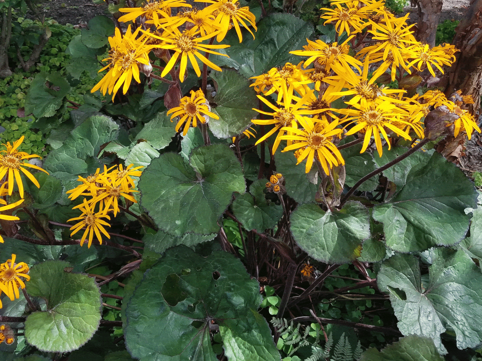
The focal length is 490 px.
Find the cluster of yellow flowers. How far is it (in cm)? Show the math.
Position in the image: (354, 85)
Edges: (254, 122), (454, 50)
Size in pixels = sqrt((454 - 254)^2 + (122 - 50)^2) = 213 px
True size: about 23.1 cm
Distance = focal length * true size / size in pixels = 490 * 23.1 / 213 = 53.1 cm
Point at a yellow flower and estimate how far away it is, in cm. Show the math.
Position in the image: (187, 49)
Edges: (149, 34), (228, 56)
Size in pixels = sqrt((228 - 149)^2 + (56 - 34)^2) = 82 px
True size: about 9.0 cm
Distance = focal length * true size / size in pixels = 490 * 9.0 / 82 = 53.8 cm
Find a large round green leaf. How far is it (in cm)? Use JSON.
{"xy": [437, 297], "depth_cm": 62.0}
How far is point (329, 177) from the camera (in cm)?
53.7
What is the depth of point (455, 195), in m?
0.56
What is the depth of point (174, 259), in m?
0.59
